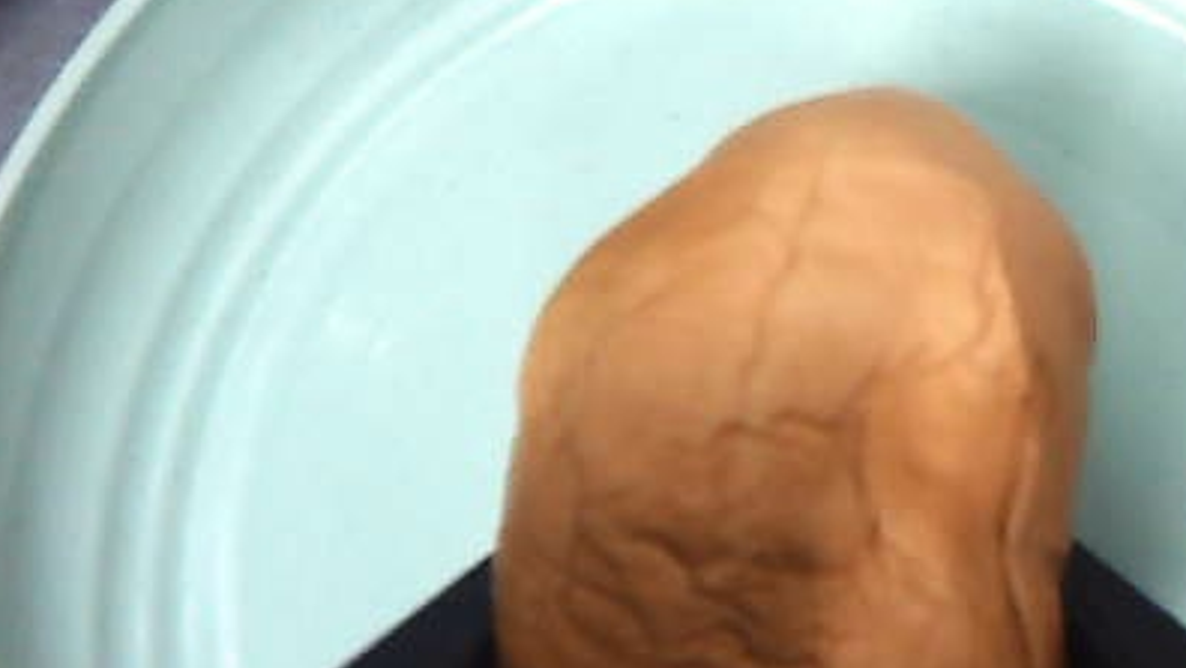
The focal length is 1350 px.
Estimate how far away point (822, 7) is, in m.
0.160
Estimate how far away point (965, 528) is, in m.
0.092
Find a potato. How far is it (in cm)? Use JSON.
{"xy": [789, 531], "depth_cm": 9.0}
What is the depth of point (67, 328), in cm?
16.5
